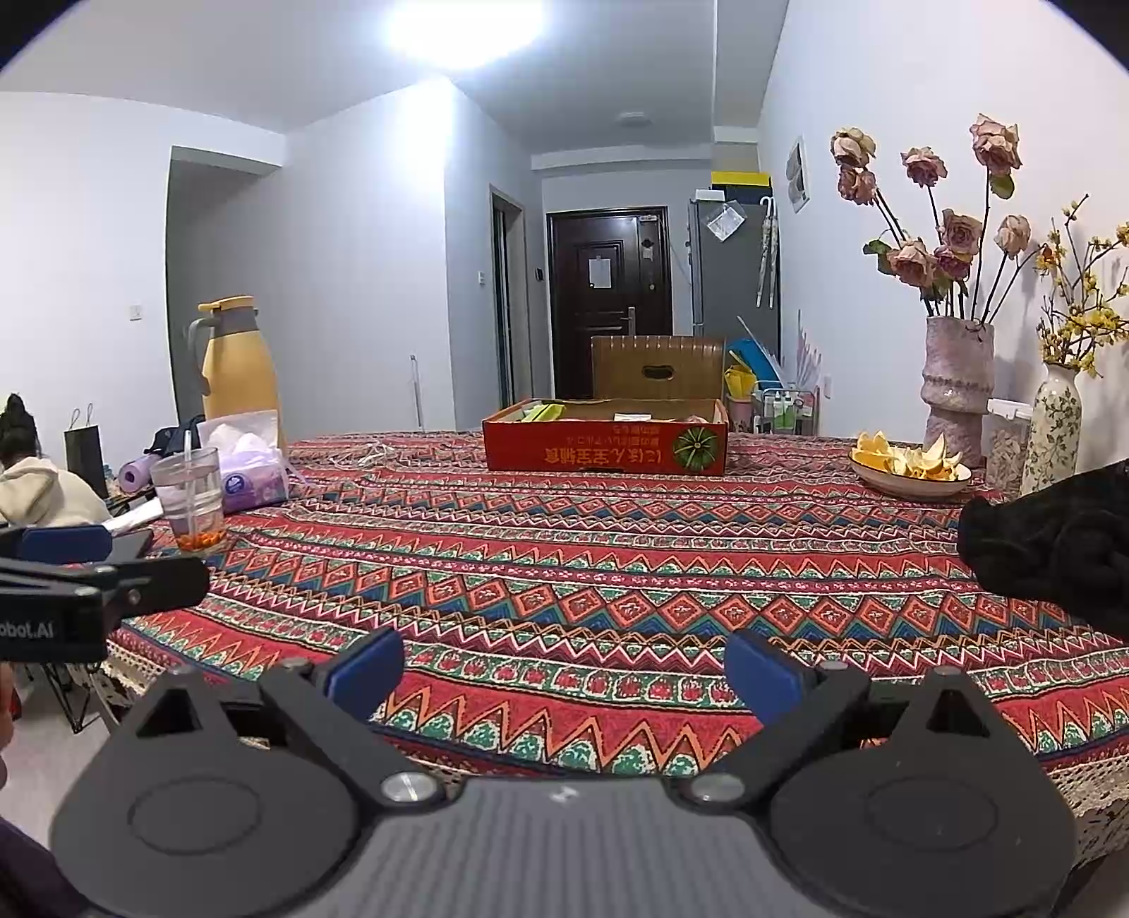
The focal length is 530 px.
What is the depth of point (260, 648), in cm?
31.5
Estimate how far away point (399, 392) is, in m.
3.16
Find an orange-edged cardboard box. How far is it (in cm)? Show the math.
Location: (684, 438)
Edge pixels: (484, 435), (727, 437)
Size in pixels = √((727 − 484)² + (437 − 435)²) = 243 px
Actual size ≈ 32.2 cm
Distance = focal length × actual size ÷ size in pixels = 530 × 32.2 ÷ 243 = 70.2 cm
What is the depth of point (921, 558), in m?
0.39
